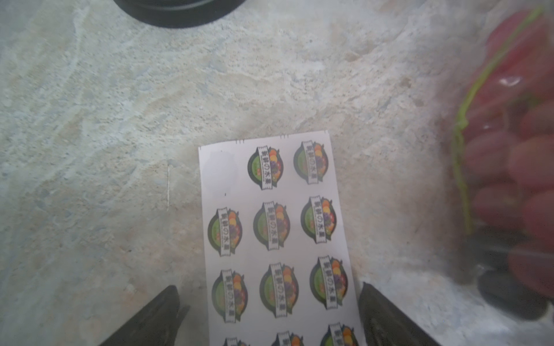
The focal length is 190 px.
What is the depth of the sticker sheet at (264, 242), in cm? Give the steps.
Actual span ≈ 7.0 cm
Opposite edges: (204, 246), (345, 238)
Apparent span = √((345 - 204)² + (246 - 238)²) = 141 px
Depth = focal length · actual span / apparent span = 190 · 7.0 / 141 = 9.4 cm
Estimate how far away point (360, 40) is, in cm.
11.4
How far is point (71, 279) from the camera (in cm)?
9.8
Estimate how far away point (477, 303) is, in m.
0.089
